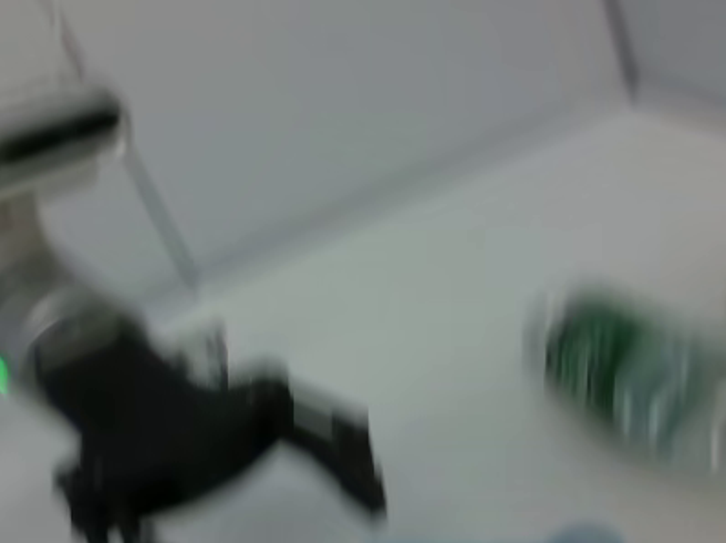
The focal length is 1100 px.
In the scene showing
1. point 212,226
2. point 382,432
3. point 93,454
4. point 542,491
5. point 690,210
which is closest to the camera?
point 93,454

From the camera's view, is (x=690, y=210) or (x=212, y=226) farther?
(x=212, y=226)

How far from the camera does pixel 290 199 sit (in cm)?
89.5

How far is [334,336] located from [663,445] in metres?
0.302

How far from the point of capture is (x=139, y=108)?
83.4cm

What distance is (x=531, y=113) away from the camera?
93.2cm

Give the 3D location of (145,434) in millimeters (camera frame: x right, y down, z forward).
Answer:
(-80, 60, 401)

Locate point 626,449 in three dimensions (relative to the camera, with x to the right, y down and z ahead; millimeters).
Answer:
(125, 85, 527)

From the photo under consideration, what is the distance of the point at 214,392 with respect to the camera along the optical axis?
1.373 ft

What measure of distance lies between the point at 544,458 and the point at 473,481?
0.037m

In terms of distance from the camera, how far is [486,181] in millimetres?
887

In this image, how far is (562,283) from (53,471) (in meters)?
0.344

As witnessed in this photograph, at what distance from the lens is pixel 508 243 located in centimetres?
77.4

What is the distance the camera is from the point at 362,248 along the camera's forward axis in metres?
0.851

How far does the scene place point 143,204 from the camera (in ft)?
2.821

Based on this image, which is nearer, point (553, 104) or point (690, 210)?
point (690, 210)

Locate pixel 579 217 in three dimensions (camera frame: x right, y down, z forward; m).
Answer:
(0.149, -0.037, 0.773)

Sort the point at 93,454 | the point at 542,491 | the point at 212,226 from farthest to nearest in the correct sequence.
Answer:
the point at 212,226
the point at 542,491
the point at 93,454

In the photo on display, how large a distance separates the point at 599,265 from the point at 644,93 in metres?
0.281

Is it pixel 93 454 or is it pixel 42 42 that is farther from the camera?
pixel 42 42

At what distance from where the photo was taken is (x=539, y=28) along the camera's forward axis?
0.909 metres

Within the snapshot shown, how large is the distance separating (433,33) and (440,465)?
1.409 feet

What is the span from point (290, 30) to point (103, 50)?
142 mm
